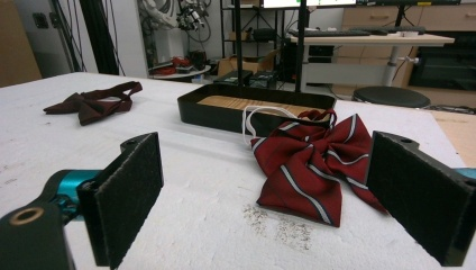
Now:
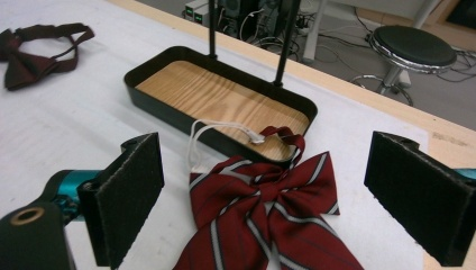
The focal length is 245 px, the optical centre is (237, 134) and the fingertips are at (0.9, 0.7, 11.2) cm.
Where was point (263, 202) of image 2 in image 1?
[318, 151]
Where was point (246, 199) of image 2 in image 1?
[303, 150]
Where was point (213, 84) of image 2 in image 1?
[248, 101]
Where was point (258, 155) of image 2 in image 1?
[303, 121]
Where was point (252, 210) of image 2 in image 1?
[310, 158]
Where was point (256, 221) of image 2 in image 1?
[317, 164]
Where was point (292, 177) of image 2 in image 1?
[334, 133]
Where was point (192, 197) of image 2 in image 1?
[256, 156]
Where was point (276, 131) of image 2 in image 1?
[308, 113]
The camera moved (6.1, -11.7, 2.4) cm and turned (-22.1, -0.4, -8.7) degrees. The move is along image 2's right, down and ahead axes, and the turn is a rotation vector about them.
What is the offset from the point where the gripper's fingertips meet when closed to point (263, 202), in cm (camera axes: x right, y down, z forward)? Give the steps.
Same point in image 1: (318, 151)
Lens distortion: small
Corrected for the turn = (318, 151) rotated by (22.1, 0.4, 8.7) degrees = (327, 67)
Parallax in y = 67 - 202 = -135 px
Pixels from centre = 67 - 134 = -67 px
Depth = (focal length * move down - pixels from centre * move ahead) / parallax = (245 * (-11.7) - (-67) * 2.4) / (-135) = (-2866.5 - (-160.8)) / (-135) = -2705.7 / (-135) = 20.0 cm
Right of the camera = (x - centre x) * depth / focal length = (263 - 237) * 20.0 / 245 = 2.1 cm
Down from the camera = (y - centre y) * depth / focal length = (202 - 134) * 20.0 / 245 = 5.6 cm
Offset = (right, down, depth) - fingertips = (2.1, 5.6, 20.0) - (0.9, 0.7, 11.2) = (1.2, 4.9, 8.8) cm
If I closed now, would that point be between the fingertips? no
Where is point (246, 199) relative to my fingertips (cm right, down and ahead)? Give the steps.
Same point in image 1: (303, 150)
Lens distortion: small
Corrected for the turn = (303, 150) rotated by (22.1, 0.4, 8.7) degrees = (312, 64)
Parallax in y = 64 - 199 = -135 px
Pixels from centre = 64 - 134 = -70 px
Depth = (focal length * move down - pixels from centre * move ahead) / parallax = (245 * (-11.7) - (-70) * 2.4) / (-135) = (-2866.5 - (-168)) / (-135) = -2698.5 / (-135) = 20.0 cm
Right of the camera = (x - centre x) * depth / focal length = (246 - 237) * 20.0 / 245 = 0.7 cm
Down from the camera = (y - centre y) * depth / focal length = (199 - 134) * 20.0 / 245 = 5.3 cm
Offset = (right, down, depth) - fingertips = (0.7, 5.3, 20.0) - (0.9, 0.7, 11.2) = (-0.2, 4.6, 8.8) cm
If I closed now, would that point be between the fingertips? no
